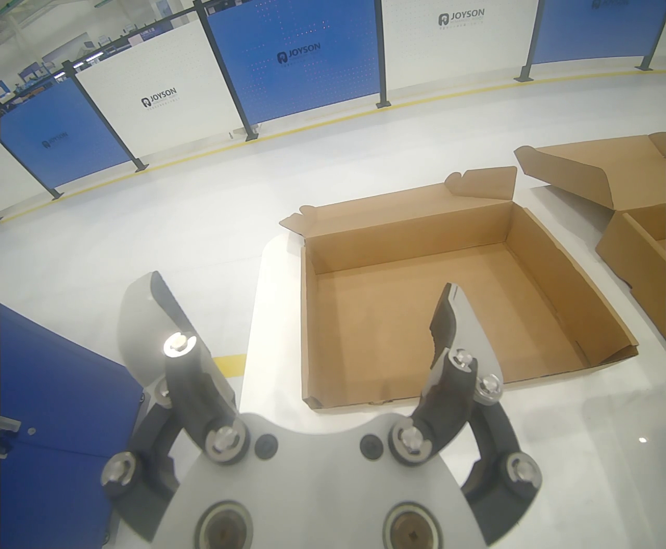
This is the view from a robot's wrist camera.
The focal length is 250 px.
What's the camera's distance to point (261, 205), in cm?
197.5 cm

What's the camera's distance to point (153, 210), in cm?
230.5 cm

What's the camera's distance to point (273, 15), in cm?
202.8 cm

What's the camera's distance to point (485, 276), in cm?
34.9 cm

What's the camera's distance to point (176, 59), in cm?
225.0 cm

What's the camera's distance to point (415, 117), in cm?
236.0 cm

